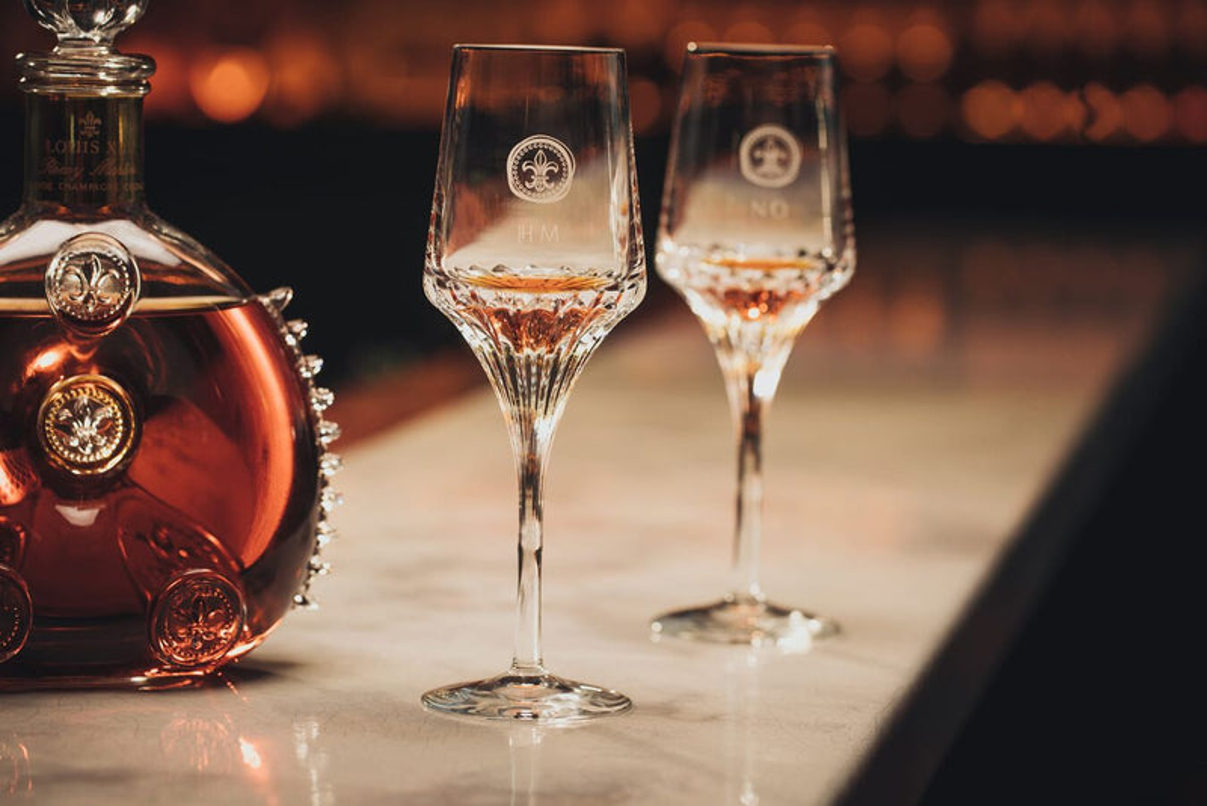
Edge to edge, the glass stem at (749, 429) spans 7 mm.
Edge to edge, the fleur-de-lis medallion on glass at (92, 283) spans 28 mm.
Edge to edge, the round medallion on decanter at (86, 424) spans 29 mm.
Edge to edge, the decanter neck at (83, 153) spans 41 mm.
